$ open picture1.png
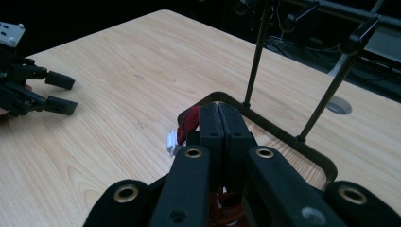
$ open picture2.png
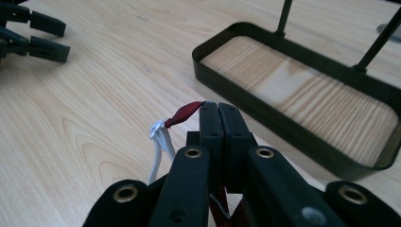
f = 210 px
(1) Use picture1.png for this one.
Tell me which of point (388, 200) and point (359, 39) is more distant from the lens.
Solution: Point (388, 200).
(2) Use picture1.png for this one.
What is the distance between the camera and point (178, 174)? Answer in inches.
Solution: 2.4 inches.
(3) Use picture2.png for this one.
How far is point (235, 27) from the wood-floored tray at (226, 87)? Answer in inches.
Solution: 3.9 inches.
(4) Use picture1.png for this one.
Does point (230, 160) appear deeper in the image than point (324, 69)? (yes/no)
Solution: No.
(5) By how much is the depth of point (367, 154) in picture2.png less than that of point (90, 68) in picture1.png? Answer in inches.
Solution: 9.7 inches.
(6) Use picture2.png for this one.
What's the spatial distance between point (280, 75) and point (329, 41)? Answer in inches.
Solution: 4.3 inches.
